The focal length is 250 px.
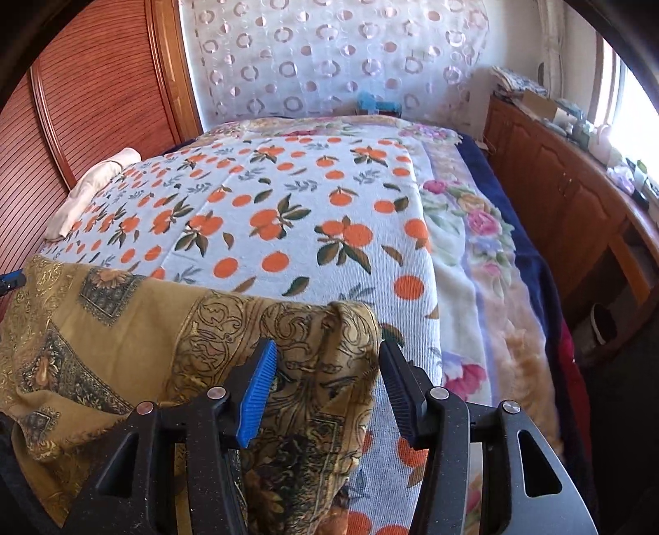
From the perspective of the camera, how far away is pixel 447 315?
0.442 m

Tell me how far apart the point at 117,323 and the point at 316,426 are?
0.160m

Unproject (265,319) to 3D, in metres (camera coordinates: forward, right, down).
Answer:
(0.133, -0.034, 0.021)

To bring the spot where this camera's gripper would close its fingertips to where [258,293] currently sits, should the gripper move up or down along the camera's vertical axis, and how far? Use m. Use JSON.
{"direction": "up", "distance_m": 0.027}

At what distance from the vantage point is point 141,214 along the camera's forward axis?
10.25 inches

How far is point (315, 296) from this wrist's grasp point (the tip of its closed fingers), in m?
0.051

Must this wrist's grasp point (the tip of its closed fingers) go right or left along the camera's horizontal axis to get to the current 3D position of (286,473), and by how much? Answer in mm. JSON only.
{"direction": "left", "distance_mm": 19}

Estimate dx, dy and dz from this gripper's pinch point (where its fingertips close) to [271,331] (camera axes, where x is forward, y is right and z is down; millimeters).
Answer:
(-1, -31, -10)

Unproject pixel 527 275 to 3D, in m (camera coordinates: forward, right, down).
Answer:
(0.491, 0.496, -0.012)

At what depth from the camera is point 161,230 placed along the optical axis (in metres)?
0.234

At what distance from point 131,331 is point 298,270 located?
134mm

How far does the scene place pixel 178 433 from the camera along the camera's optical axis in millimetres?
60

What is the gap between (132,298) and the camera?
15.1 centimetres

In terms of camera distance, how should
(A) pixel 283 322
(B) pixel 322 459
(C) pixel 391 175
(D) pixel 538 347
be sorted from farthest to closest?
(D) pixel 538 347
(C) pixel 391 175
(A) pixel 283 322
(B) pixel 322 459

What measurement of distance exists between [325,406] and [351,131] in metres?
1.186

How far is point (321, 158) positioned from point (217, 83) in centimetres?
217.0

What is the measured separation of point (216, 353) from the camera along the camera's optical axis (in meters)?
0.125

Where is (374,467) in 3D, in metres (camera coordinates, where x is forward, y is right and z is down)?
(0.102, 0.023, 0.096)

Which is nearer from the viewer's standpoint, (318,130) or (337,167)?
(337,167)

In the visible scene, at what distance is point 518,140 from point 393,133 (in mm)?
897

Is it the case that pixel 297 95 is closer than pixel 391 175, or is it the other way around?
pixel 391 175

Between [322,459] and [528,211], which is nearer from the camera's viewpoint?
[322,459]

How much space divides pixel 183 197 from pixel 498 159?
1.919 metres

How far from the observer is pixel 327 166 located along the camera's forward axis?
0.928ft

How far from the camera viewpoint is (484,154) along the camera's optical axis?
1.503 m

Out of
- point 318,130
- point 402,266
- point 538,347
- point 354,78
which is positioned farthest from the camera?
point 354,78

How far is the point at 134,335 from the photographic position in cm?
13.4
